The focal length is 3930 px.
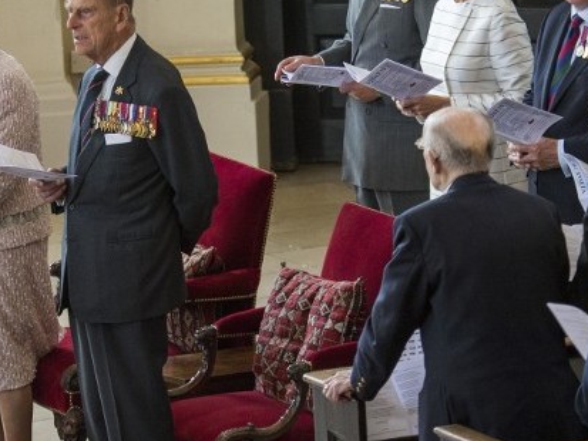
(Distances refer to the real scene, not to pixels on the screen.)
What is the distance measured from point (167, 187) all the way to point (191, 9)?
11.1m

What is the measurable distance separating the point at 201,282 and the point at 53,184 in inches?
57.8

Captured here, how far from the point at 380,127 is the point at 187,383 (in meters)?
1.71

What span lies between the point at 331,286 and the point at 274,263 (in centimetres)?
738

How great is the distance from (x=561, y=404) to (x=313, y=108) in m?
14.1

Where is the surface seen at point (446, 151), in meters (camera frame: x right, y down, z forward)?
(0.34, -0.16, 8.90)

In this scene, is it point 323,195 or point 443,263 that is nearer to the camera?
point 443,263

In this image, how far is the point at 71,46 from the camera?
2171 centimetres

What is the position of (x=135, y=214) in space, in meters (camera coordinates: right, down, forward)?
(-0.43, -0.02, 10.68)

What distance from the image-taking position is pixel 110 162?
1068cm

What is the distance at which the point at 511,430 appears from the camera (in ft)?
28.8

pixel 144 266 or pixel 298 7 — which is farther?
pixel 298 7

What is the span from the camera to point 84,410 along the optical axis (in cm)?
1120

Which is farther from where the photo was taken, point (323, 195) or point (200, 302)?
point (323, 195)

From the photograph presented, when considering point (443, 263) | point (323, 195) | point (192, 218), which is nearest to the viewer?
point (443, 263)

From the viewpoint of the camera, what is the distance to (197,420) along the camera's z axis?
1092 centimetres

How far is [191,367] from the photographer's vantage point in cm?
1189

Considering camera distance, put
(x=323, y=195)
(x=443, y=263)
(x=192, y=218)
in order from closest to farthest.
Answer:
(x=443, y=263) → (x=192, y=218) → (x=323, y=195)

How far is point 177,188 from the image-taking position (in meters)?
10.6

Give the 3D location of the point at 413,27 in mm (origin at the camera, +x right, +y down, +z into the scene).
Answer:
(393, -634, 12911)

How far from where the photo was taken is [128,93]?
10685 mm

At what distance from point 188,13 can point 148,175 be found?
1115 centimetres

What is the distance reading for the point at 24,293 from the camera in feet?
39.0
